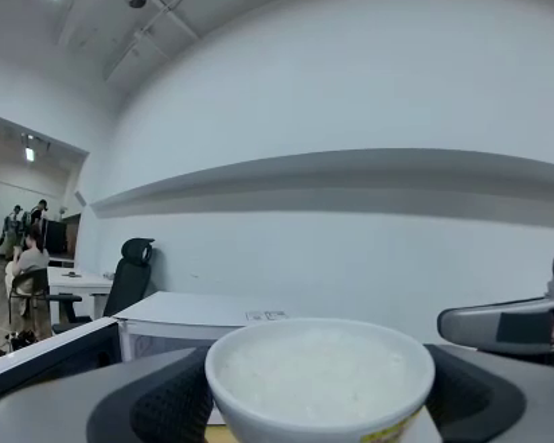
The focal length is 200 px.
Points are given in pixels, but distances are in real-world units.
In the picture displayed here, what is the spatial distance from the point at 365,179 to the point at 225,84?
0.995 m

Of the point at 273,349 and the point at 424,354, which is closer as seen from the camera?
the point at 424,354

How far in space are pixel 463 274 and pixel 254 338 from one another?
701 mm

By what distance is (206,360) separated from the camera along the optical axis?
0.300 ft

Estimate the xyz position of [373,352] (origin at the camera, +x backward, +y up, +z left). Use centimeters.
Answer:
(-8.9, -7.2, -5.1)

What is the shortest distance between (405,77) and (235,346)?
33.58 inches

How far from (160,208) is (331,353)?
1626 mm

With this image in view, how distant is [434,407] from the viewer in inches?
2.23

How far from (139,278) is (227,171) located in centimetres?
82.5

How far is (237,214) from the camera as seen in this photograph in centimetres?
101.3

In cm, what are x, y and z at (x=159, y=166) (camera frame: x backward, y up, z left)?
(-126.7, 36.0, 75.8)

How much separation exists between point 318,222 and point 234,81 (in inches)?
36.97

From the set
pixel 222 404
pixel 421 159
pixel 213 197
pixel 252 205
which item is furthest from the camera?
pixel 213 197

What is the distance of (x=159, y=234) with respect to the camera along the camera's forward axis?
54.58 inches

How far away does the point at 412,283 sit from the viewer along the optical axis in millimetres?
544

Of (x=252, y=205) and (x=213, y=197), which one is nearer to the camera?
(x=252, y=205)

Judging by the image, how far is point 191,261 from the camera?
1.129 m

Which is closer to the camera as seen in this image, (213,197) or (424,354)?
(424,354)

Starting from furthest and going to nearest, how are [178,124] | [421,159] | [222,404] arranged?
[178,124] → [421,159] → [222,404]

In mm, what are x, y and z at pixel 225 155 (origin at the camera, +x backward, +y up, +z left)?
(-907, 291, 232)

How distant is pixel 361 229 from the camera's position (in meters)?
0.681

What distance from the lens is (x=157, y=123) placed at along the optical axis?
4.993 feet

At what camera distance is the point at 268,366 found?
0.310 feet
